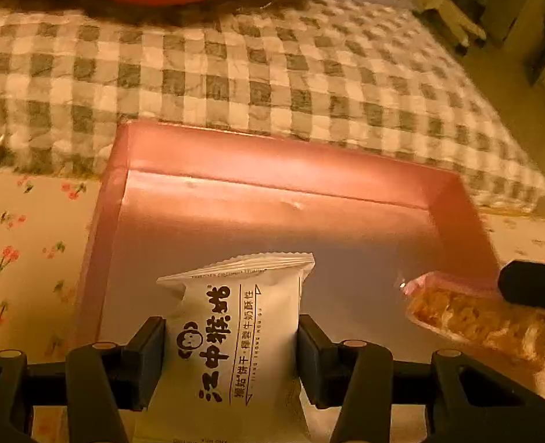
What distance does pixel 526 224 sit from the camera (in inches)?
15.28

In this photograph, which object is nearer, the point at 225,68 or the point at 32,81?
the point at 32,81

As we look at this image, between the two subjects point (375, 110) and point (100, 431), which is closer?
point (100, 431)

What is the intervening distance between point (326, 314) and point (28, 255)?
0.185 meters

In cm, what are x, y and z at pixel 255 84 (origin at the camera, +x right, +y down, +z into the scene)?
(-1.1, -9.7, 29.5)

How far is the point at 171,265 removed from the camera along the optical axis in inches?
9.98

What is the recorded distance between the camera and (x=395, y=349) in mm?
255

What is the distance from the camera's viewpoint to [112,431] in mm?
63

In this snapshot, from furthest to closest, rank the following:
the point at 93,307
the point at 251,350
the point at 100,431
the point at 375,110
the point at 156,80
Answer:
the point at 375,110, the point at 156,80, the point at 93,307, the point at 251,350, the point at 100,431

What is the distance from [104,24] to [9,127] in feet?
0.332

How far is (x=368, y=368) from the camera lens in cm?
9.1

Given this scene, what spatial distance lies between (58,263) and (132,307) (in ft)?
0.176

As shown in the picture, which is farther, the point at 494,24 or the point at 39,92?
the point at 494,24

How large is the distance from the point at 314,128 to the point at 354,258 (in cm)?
9.7

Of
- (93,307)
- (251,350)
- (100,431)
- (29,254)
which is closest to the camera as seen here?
(100,431)

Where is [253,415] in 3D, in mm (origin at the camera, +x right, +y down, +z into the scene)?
(-5, 60, 125)

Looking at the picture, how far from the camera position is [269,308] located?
0.435 feet

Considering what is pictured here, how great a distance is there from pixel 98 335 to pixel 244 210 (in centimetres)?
13.0

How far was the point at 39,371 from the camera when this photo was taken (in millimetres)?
84

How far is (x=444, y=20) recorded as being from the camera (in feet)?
5.317

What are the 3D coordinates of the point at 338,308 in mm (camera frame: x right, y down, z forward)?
(42, 54, 265)

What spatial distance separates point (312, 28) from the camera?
1.143ft

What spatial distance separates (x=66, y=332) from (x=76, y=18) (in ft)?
0.729
